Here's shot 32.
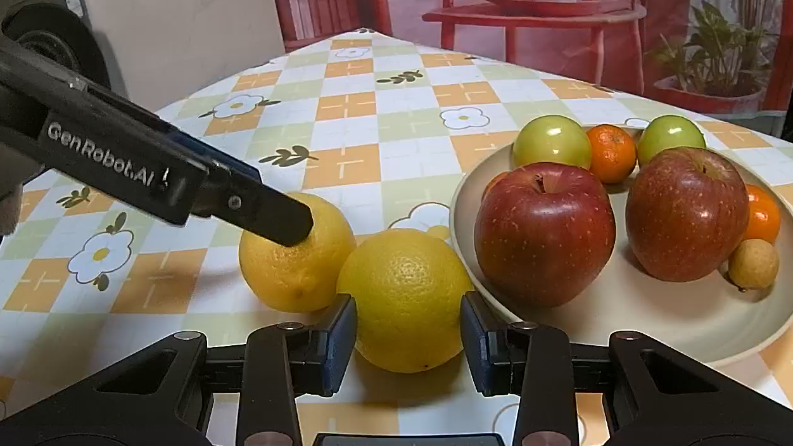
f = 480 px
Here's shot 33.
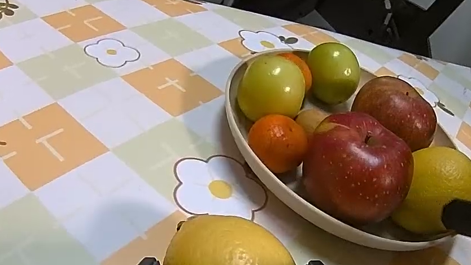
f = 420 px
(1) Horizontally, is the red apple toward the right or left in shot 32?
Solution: Right.
